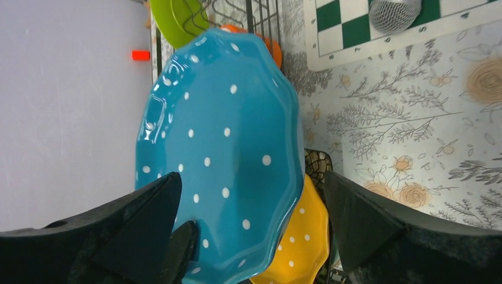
(1) How far in front of the end effector tip, along its axis, is the orange white-dotted plate located at (302, 251), in centimeters? Roughly is fine. Number only.
Solution: 3
(2) Does the TCP fall short of the blue plate located at (220, 134) after 11 centimeters along its heading? (Y/N)
Solution: N
(3) How far do the fingertips need to slide left or right to match up with the orange white-dotted plate located at (302, 251), in centimeters? Roughly is fine. Number only. Use signs: + is left.
Solution: -7
(4) Is the blue plate located at (220, 134) on the gripper's line, within 5 centimeters? (Y/N)
Solution: Y
